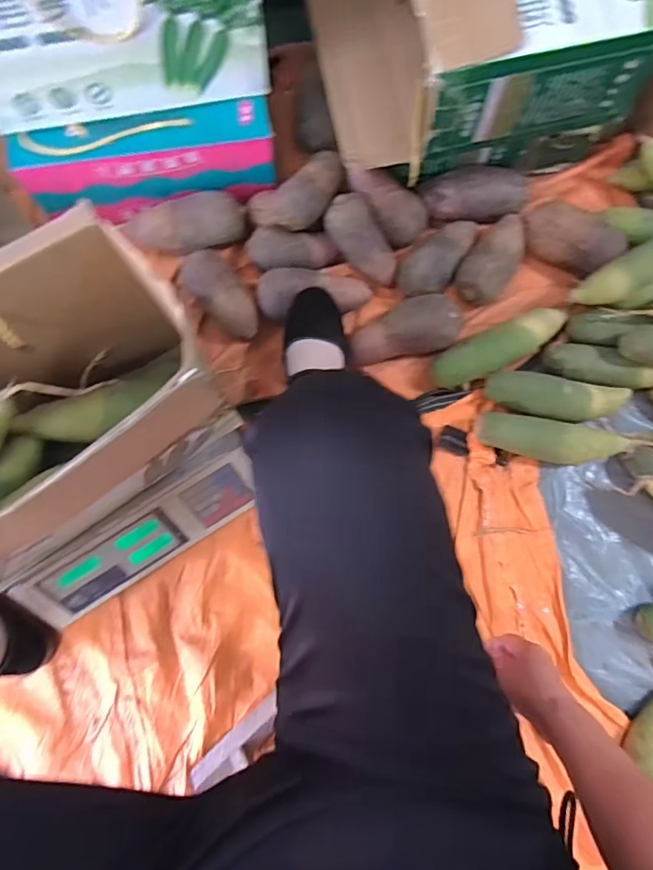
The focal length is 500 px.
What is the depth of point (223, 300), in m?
0.688
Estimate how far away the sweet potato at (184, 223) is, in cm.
71.2
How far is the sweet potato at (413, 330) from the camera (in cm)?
70.9
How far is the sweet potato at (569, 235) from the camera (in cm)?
73.4
